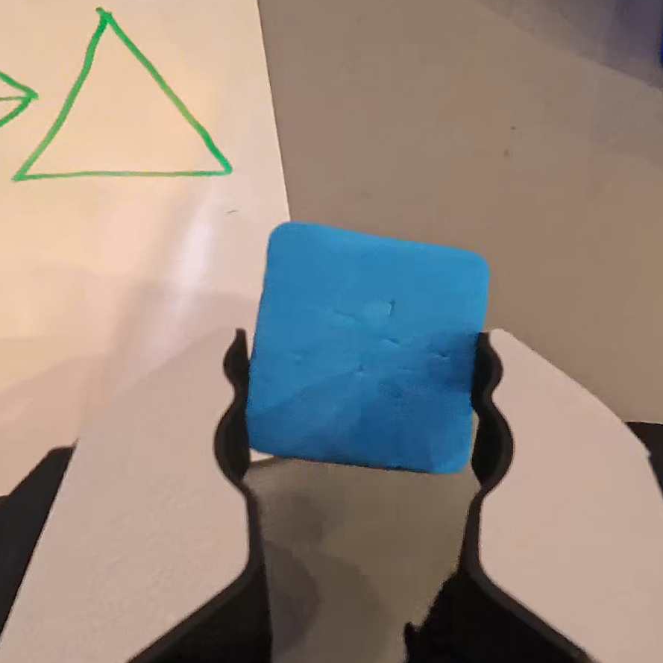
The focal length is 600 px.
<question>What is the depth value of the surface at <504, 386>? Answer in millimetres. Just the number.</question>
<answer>105</answer>
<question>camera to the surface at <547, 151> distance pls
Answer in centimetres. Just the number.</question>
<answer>25.0</answer>
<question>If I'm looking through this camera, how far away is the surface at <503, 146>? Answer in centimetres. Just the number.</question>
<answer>24.7</answer>
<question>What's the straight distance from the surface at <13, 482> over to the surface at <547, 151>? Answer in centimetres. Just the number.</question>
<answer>22.7</answer>
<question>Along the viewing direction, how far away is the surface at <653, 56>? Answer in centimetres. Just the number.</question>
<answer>28.3</answer>
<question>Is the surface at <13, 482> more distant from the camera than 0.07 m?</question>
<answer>yes</answer>
